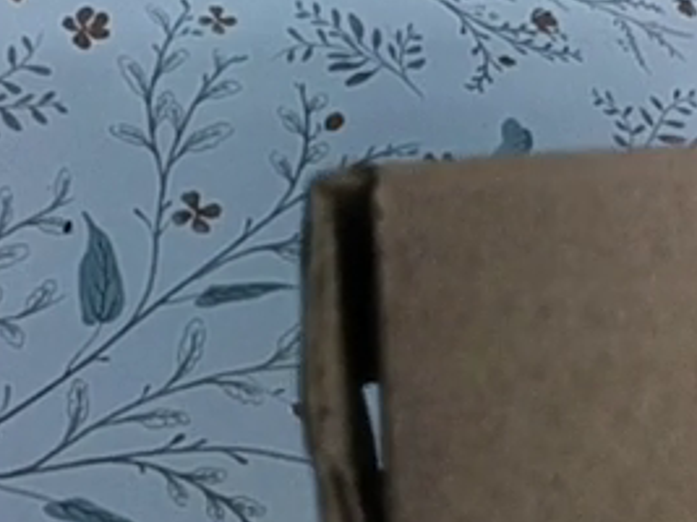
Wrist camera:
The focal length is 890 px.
### Which of the spot at [570, 35] or the spot at [63, 238] is the shorter distance from the camera?
1. the spot at [570, 35]
2. the spot at [63, 238]
2

### Between the spot at [554, 1] and the spot at [181, 197], which is further from where the shot was taken?
1. the spot at [181, 197]
2. the spot at [554, 1]
2

### What's the camera depth reading for the spot at [19, 160]?
1. 8.0 centimetres
2. 26.2 centimetres
3. 14.5 centimetres
4. 4.4 centimetres
2

### farther from camera: the spot at [238, 494] than the spot at [575, 45]?
1. Yes
2. No
2

### Length of the straight line joining the spot at [238, 494] and the spot at [19, 160]?
1. 6.7 centimetres
2. 12.1 centimetres
2

